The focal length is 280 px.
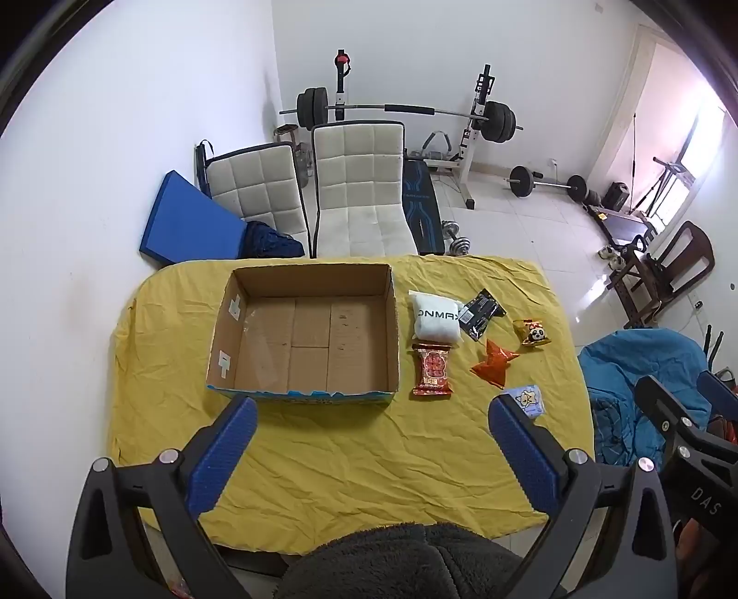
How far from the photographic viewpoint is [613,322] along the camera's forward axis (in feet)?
4.917

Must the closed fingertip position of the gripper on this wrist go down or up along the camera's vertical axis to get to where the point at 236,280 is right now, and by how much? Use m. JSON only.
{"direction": "up", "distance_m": 0.108}

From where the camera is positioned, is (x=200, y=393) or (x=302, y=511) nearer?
(x=302, y=511)

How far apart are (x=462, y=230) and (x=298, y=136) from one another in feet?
4.664

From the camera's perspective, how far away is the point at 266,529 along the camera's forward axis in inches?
15.43

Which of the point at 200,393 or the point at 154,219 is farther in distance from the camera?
the point at 154,219

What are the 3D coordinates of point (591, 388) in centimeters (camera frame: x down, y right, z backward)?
(26.4, 77.9, -74.7)

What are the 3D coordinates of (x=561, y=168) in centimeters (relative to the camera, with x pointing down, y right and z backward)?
(-148.2, 193.8, -210.2)

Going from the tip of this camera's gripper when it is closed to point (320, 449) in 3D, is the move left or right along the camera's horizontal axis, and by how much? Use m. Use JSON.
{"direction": "left", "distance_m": 0.093}

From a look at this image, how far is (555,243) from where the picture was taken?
6.087ft

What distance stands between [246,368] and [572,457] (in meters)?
0.591

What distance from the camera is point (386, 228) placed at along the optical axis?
47.97 inches

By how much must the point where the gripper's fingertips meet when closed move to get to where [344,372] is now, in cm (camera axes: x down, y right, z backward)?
(8.4, -5.1, -42.8)

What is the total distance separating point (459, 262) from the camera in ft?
2.341

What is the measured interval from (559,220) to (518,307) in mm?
2072

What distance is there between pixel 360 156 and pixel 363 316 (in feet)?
2.769

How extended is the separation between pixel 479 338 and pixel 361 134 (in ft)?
3.140

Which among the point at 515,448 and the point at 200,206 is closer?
the point at 515,448

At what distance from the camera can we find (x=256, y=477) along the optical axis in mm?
443

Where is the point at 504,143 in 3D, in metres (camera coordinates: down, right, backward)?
(-1.518, 1.199, -1.977)

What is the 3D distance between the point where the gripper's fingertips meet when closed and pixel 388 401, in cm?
39.4

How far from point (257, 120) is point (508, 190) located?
83.62 inches

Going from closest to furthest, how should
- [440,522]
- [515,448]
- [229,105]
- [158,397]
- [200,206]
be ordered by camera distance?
[515,448] < [440,522] < [158,397] < [200,206] < [229,105]

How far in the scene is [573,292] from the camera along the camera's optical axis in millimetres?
1615

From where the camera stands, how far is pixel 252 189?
1.000 meters

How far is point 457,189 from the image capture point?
211.4 centimetres

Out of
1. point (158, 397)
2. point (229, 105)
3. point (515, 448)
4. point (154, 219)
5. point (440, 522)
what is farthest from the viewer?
point (229, 105)
